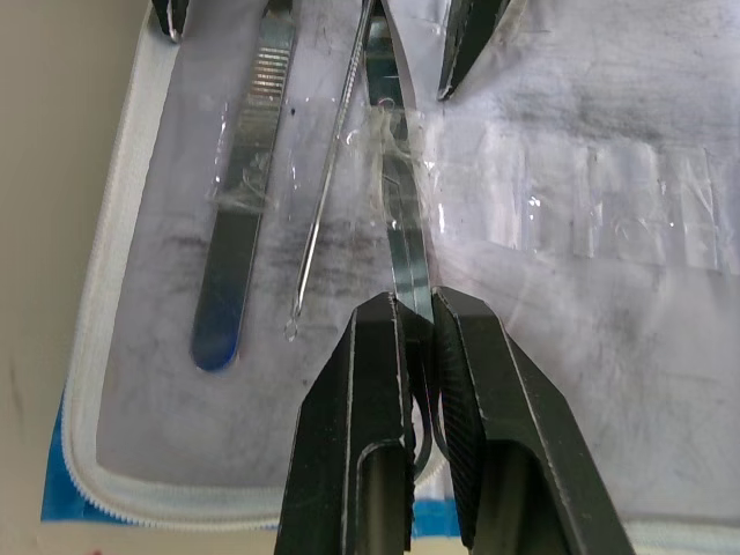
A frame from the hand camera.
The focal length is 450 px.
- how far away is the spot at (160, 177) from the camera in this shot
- It's roughly 11.3 cm from the lens.
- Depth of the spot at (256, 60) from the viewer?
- 12.0 cm from the camera.
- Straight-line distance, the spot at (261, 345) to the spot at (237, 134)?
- Roughly 5.4 cm in a straight line.
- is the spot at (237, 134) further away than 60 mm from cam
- Yes
